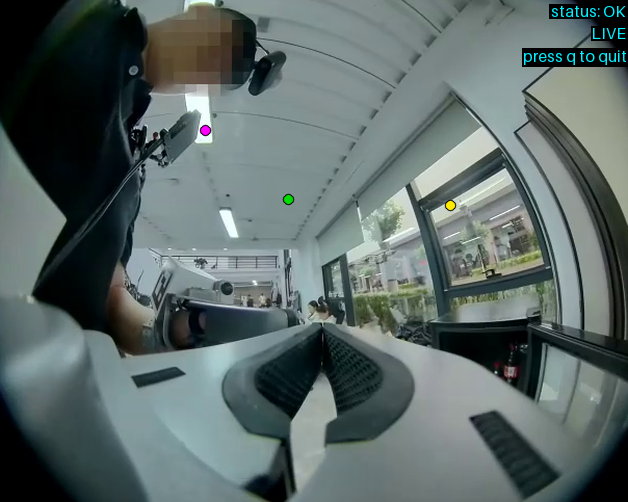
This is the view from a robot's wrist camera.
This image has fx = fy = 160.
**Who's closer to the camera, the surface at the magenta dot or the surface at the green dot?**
the surface at the magenta dot

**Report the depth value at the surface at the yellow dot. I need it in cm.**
105 centimeters

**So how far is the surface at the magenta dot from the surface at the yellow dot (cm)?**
215 centimeters

